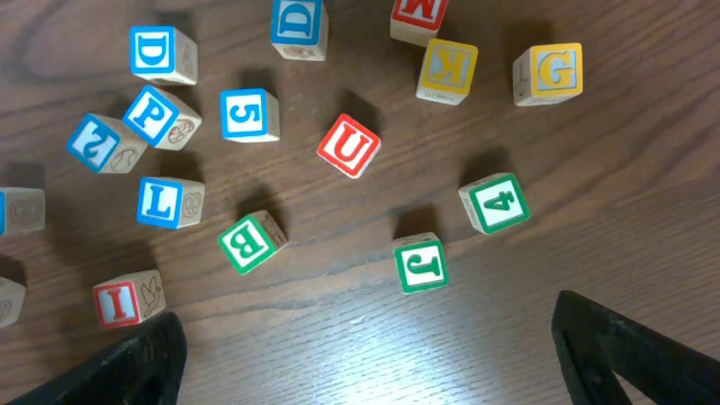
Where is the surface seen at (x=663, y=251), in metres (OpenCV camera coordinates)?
(0.209, 0.035, 0.246)

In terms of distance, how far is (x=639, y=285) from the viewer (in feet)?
0.82

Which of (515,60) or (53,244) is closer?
(515,60)

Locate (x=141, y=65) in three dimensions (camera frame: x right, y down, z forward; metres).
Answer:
(-0.139, -0.087, 0.234)

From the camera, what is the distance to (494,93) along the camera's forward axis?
24.9 cm

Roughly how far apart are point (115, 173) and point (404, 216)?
21.7cm

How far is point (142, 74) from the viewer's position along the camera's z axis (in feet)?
0.77

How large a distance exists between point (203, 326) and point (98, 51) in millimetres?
219

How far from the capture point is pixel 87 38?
0.27 metres

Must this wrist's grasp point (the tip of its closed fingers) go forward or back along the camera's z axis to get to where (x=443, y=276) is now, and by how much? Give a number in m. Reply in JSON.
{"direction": "forward", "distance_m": 0.133}

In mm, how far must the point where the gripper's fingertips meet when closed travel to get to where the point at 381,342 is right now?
184

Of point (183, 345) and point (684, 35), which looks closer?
point (183, 345)

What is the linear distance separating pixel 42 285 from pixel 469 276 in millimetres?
325

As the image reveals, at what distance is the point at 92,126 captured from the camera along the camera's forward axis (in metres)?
0.24

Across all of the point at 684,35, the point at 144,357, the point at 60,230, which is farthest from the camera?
the point at 60,230

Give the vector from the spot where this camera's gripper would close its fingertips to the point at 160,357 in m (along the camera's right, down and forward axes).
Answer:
(-0.046, 0.002, -0.010)

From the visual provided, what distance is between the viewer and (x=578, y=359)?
0.278ft

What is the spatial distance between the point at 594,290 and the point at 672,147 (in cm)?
10.9

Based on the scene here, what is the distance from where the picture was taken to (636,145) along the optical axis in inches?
9.62

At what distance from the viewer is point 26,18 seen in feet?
0.89

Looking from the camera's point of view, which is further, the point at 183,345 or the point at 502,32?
the point at 502,32

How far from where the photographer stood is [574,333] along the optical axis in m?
0.09

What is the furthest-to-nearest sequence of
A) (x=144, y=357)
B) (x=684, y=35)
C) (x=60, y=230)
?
1. (x=60, y=230)
2. (x=684, y=35)
3. (x=144, y=357)

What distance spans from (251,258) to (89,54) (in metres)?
0.20

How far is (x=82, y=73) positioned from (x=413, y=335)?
31.1 centimetres

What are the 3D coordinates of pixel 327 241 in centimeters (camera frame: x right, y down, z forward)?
(-2.0, 2.9, 26.3)

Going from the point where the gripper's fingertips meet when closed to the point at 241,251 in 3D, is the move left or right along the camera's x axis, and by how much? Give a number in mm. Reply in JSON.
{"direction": "left", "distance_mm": 74}
